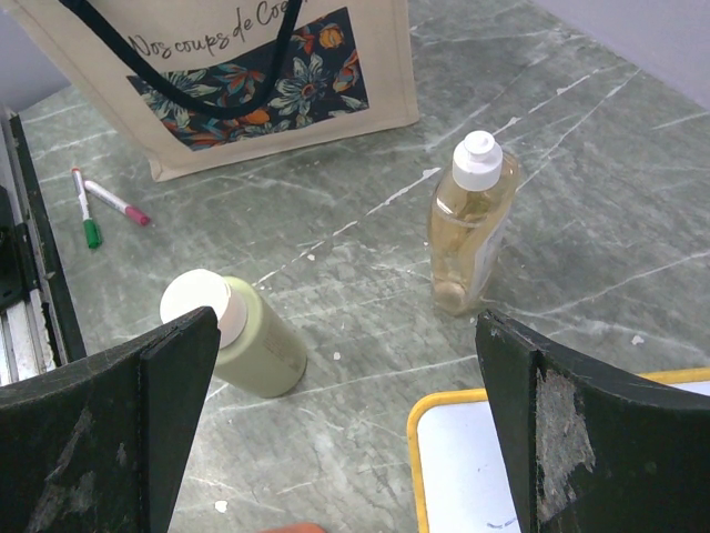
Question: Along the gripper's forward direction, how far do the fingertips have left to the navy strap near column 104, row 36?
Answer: 28.7 cm more.

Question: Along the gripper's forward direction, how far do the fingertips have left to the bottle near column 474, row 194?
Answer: 13.1 cm more.

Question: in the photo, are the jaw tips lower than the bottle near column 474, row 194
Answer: Yes.

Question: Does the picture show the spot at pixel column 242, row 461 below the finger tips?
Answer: Yes.

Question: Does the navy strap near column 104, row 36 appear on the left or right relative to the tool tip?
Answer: Left, I think.

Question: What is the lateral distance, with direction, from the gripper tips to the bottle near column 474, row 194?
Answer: About 7.4 cm right, I think.

